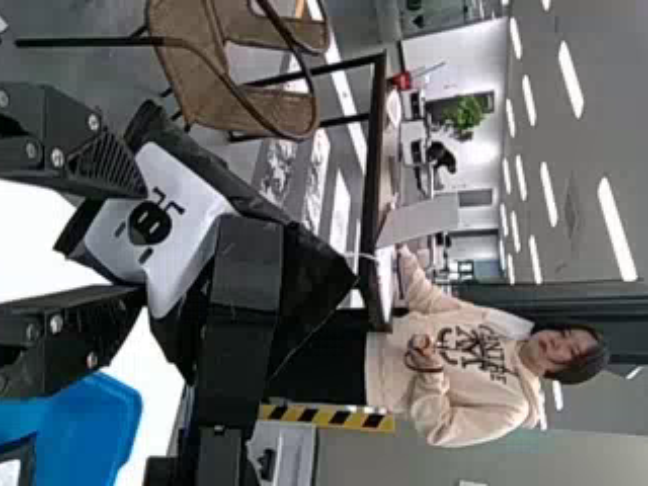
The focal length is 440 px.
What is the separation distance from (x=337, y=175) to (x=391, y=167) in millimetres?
2940

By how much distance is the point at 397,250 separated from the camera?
1.622 m

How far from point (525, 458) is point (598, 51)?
4632 mm

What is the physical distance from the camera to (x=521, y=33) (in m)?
8.458

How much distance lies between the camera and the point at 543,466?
2.075 m

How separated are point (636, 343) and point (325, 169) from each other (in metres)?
3.057

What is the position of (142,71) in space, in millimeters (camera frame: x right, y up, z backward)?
(-767, 725, -1785)

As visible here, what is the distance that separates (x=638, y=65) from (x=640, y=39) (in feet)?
0.700

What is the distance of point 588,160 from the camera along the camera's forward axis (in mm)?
5518

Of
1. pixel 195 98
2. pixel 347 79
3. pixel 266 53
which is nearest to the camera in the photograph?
pixel 195 98

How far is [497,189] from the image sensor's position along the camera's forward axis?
10024 mm

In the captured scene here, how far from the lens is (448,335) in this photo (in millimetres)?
1616

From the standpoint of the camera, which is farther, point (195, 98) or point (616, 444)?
point (616, 444)

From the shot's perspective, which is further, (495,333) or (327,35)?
(327,35)

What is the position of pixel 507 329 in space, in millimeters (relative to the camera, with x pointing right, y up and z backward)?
(659, -313, -1645)

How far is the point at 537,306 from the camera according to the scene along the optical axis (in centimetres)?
173.2

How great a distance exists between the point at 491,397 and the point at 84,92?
1.762 m

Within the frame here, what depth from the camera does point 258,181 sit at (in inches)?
110.56

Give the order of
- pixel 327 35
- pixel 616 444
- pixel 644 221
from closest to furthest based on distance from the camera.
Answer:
1. pixel 327 35
2. pixel 616 444
3. pixel 644 221

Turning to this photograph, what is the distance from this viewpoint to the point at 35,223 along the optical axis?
46.2 cm

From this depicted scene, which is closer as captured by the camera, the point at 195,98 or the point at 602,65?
the point at 195,98

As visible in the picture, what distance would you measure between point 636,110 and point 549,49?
10.640 ft

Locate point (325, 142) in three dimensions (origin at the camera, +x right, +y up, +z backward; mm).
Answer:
(-1, 997, -4368)
